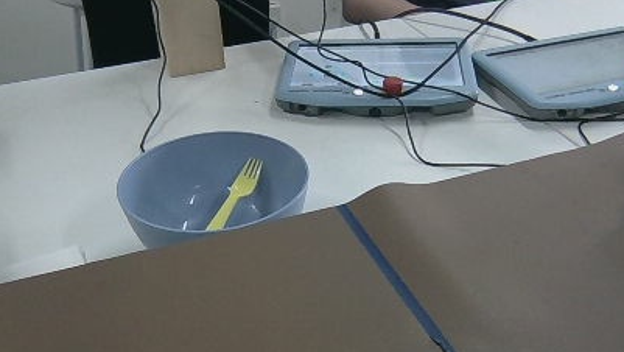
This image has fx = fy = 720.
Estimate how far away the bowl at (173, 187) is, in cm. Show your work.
Physical span ≈ 19.2 cm
Edge pixels: (120, 203), (304, 161)
Span in the image = √((304 - 120)² + (203 - 161)²) = 189 px
Distance from the camera = focal length · physical span / span in the image = 720 · 19.2 / 189 = 73.1 cm
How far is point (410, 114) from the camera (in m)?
1.036
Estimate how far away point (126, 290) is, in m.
0.588
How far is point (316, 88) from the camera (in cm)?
104.8
